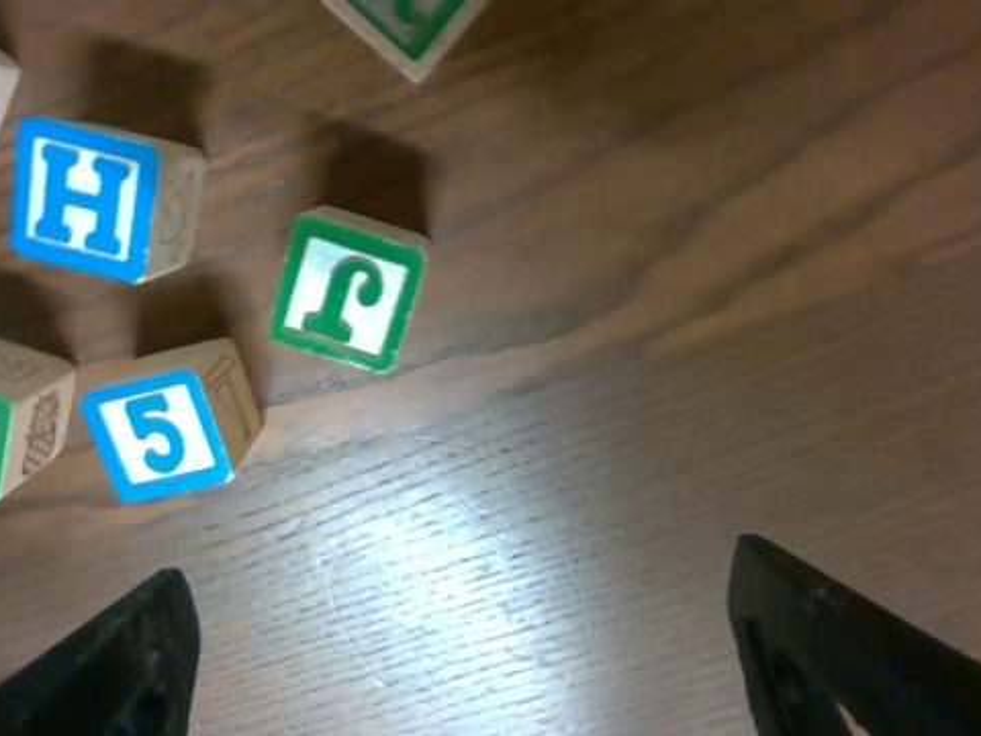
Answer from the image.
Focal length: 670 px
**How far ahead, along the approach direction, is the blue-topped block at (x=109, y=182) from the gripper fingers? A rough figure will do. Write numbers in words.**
seven centimetres

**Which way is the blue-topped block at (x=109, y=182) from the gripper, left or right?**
left

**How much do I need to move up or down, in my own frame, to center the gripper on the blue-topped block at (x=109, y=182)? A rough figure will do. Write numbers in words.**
five centimetres up

